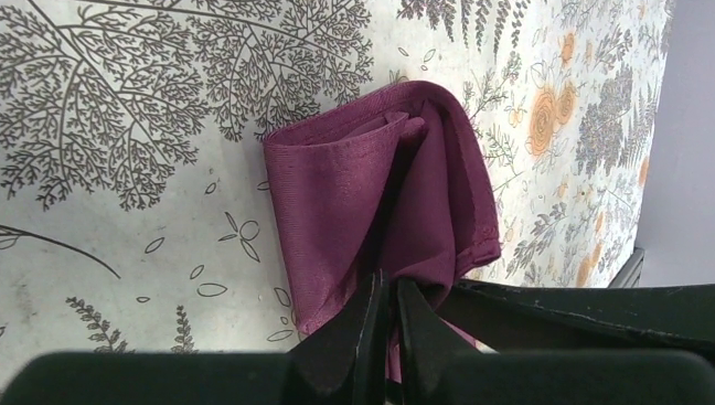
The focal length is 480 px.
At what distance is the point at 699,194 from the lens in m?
0.62

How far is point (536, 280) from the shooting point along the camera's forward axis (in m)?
0.35

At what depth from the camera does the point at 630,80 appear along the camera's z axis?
0.45 meters

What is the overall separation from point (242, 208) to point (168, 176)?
2.5 cm

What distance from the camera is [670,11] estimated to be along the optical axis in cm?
51.7

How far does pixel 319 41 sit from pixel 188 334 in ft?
0.33

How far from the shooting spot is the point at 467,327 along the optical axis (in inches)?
6.29

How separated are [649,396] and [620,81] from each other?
18.46 inches

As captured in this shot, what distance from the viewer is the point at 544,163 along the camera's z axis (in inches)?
12.63

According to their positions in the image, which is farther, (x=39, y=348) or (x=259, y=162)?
(x=259, y=162)

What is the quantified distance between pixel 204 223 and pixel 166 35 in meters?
0.05

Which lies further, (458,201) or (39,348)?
(458,201)

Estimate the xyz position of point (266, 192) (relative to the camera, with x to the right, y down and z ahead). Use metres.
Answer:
(-0.028, -0.003, 0.152)

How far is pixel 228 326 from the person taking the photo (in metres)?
0.15

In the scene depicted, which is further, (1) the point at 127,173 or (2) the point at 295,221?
(2) the point at 295,221

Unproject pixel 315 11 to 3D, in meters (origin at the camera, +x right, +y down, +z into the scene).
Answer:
(-0.013, -0.060, 0.153)

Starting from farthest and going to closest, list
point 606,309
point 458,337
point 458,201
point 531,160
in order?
point 531,160 > point 458,201 > point 606,309 > point 458,337

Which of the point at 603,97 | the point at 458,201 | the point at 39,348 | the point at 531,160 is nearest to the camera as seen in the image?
the point at 39,348

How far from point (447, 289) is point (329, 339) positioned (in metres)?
0.08

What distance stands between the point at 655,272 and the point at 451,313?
689 mm

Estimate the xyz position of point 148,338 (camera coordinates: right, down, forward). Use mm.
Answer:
(-56, 37, 132)

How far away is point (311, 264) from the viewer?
6.06 inches

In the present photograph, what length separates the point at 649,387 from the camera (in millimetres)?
31
